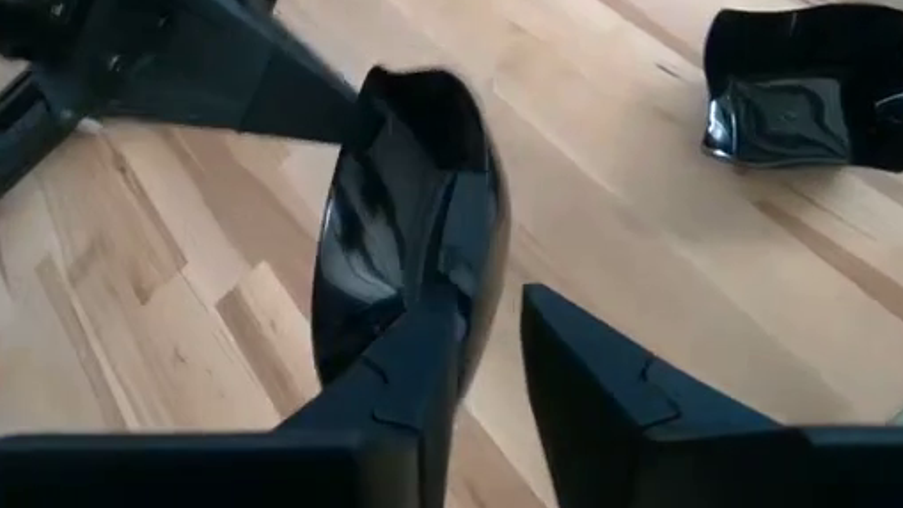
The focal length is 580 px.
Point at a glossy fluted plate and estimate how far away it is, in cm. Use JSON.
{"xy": [813, 98], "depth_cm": 30.1}
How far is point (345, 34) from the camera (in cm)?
41.4
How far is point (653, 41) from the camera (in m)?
0.340
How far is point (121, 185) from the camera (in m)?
0.429
